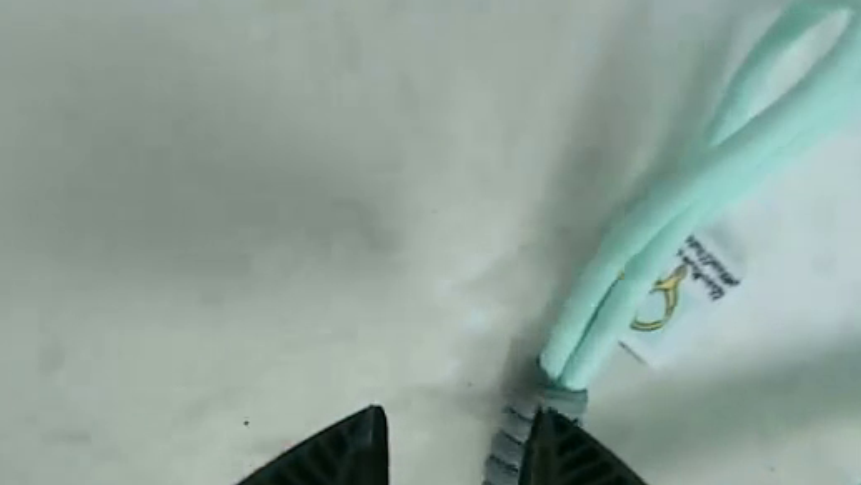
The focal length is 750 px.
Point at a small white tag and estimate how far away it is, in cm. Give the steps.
Pixel: (701, 277)
Endpoints: (641, 358), (723, 248)
Apparent size = √((723 - 641)² + (358 - 248)²) = 137 px
True size ≈ 3.0 cm
Depth = focal length · true size / apparent size = 750 · 3.0 / 137 = 16.4 cm
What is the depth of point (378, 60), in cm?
15.3
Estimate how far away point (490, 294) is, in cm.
16.6
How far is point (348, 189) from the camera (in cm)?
15.8
